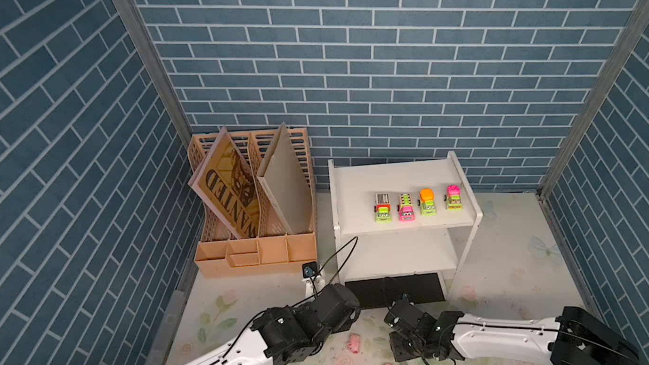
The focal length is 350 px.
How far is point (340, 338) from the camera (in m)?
0.90
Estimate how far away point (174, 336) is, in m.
0.92
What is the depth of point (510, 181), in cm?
124.8
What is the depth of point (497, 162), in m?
1.19
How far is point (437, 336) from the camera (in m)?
0.63
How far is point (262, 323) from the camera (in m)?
0.53
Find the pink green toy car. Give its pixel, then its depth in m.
(452, 196), 0.704 m
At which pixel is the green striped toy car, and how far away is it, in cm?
(407, 213), 68.4 cm
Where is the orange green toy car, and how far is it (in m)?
(425, 202), 0.697 m
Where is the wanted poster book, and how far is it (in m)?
(225, 178), 0.945 m
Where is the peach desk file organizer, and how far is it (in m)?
(256, 199), 1.044 m
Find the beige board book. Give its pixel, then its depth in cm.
(281, 174), 97.8 cm
